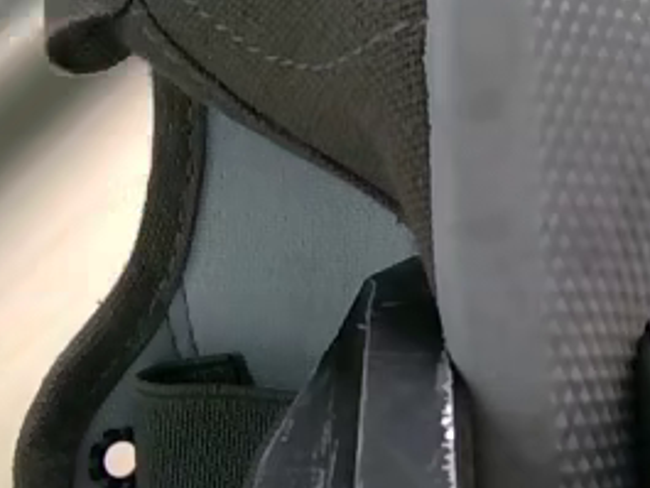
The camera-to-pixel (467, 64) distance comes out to 7.0 cm.
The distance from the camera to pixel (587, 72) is 7.1 cm.
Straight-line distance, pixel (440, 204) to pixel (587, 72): 1.5 cm.
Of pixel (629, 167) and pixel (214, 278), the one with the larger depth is pixel (214, 278).
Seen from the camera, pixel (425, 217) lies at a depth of 7.5 cm.
